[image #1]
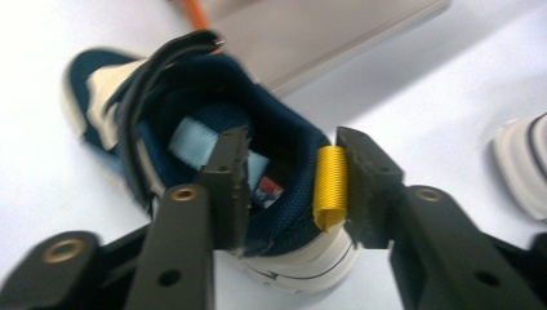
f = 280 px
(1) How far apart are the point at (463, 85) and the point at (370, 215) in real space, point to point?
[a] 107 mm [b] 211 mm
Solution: b
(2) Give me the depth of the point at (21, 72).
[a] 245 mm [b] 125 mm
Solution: a
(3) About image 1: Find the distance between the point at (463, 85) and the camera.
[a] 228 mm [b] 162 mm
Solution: a
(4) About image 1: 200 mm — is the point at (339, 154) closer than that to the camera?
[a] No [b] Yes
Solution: b
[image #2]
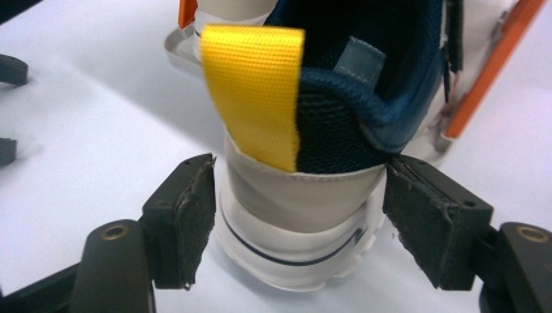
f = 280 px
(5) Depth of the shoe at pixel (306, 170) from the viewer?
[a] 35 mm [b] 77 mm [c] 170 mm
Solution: b
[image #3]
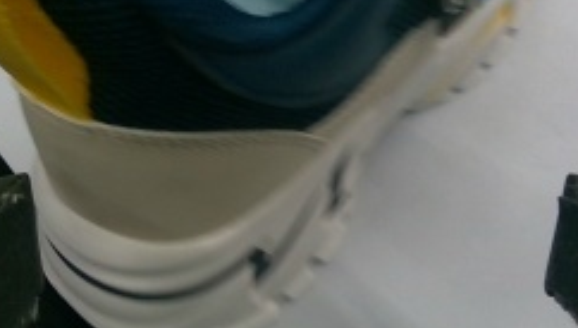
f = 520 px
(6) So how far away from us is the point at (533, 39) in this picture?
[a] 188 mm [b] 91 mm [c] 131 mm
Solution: a
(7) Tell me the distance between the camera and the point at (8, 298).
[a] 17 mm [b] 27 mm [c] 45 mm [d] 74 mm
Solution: d
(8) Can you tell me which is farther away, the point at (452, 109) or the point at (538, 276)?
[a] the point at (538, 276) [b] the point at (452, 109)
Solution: b
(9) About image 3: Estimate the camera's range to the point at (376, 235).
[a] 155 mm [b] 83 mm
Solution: a
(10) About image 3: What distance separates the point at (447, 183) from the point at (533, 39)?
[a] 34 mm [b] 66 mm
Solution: b
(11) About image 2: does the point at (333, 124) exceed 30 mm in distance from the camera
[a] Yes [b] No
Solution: a
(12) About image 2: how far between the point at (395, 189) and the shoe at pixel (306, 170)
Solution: 33 mm
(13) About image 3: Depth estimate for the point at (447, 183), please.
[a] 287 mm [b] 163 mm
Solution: b
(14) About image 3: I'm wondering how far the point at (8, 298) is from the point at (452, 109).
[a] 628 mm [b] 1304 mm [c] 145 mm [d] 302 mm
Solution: c
